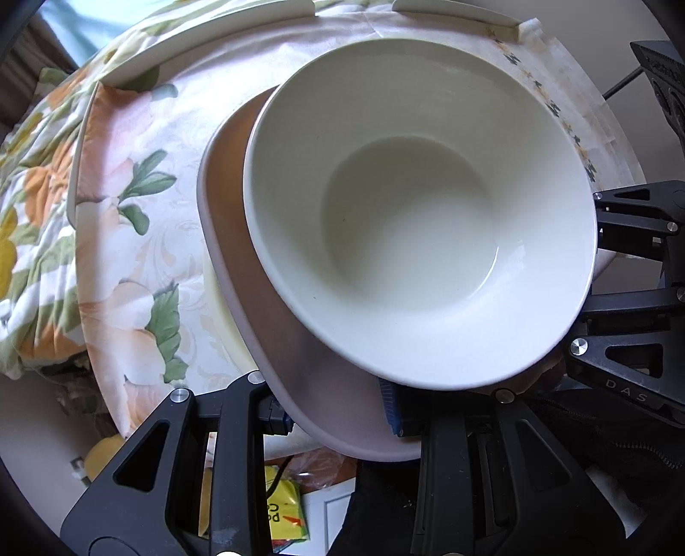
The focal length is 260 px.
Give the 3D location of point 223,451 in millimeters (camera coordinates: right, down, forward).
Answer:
(-31, 48, 49)

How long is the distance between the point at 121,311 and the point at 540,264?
268mm

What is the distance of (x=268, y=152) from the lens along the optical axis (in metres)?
0.08

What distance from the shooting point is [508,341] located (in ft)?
0.23

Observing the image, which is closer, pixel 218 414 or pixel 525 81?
pixel 218 414

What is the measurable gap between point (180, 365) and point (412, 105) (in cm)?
22.0

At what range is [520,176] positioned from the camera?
99 millimetres

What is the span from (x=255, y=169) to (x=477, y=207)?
105 millimetres

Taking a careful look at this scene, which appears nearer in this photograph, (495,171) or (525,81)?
(495,171)

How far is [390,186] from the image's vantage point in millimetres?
124

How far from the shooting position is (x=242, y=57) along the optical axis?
0.20 metres

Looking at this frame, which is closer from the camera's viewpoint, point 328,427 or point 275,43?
point 328,427

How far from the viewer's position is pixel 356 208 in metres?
0.12

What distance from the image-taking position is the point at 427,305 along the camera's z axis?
11.0cm

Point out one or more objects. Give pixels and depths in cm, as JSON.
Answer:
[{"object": "white bowl", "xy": [411, 214], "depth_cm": 12.3}, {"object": "brown plate", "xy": [240, 274], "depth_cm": 8.0}, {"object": "tablecloth", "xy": [141, 265], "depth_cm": 16.2}]

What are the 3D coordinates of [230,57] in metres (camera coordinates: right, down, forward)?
(-0.124, -0.226, 0.201)

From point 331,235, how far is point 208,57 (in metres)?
0.28

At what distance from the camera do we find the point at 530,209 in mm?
95
